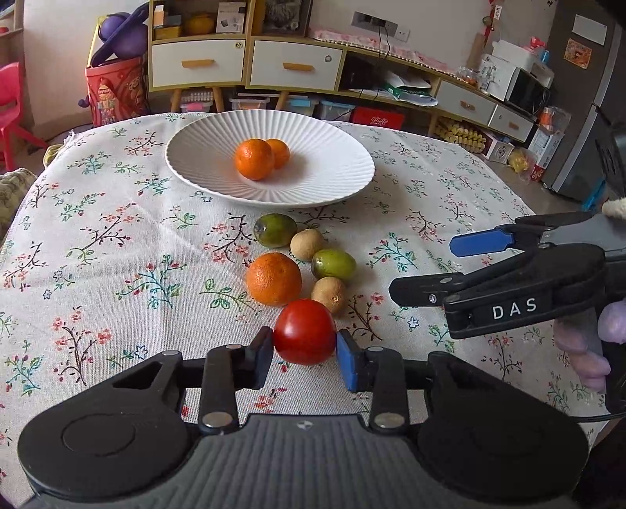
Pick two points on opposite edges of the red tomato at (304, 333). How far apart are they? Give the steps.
True size ≈ 3.6 cm
Opposite edges: (304, 298), (304, 365)
Size in pixels = 365 − 298 = 67 px
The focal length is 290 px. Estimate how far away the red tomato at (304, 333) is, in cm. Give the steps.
Depth = focal length × true size ÷ size in pixels = 290 × 3.6 ÷ 67 = 15.6 cm
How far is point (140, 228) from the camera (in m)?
0.218
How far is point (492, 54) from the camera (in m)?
1.139
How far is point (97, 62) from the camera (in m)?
0.691
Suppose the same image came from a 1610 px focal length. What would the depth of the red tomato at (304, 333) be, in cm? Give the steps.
Depth = focal length × true size ÷ size in pixels = 1610 × 3.6 ÷ 67 = 86.5 cm
